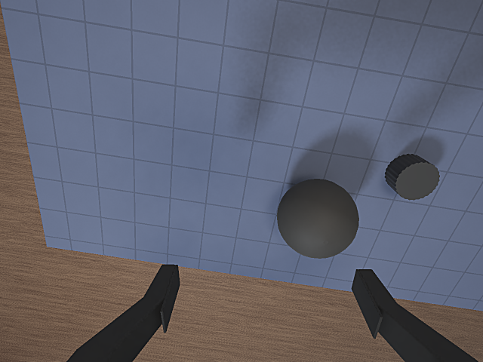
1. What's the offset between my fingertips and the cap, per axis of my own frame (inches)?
3 inches to the right; 1 inch up; 2 inches forward
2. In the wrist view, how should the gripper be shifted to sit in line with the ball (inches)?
1 inch to the right; 1 inch up
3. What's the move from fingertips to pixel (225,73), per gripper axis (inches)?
1 inch to the left; 3 inches up; 2 inches forward
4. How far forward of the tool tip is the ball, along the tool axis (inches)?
1 inch
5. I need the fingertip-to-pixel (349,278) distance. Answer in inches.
4 inches
